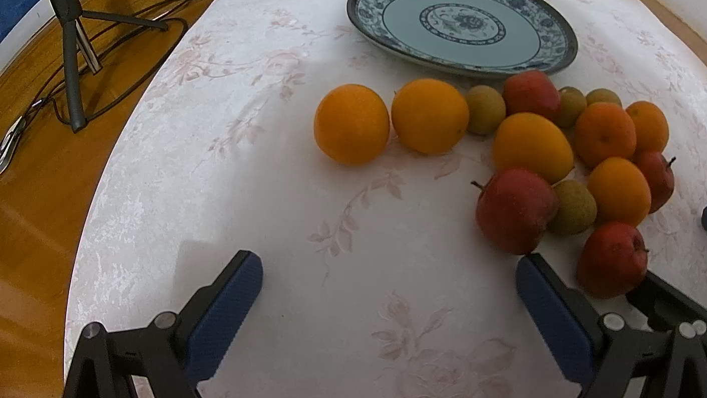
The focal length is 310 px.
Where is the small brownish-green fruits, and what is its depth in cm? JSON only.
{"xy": [484, 109], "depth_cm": 14.0}
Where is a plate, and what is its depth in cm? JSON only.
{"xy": [551, 65], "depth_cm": 17.0}
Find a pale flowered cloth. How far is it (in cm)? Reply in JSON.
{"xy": [350, 326], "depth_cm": 10.0}
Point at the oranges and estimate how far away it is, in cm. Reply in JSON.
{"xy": [351, 124], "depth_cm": 12.2}
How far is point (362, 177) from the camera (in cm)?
13.7
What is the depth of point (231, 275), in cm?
8.8
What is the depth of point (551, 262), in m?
0.112
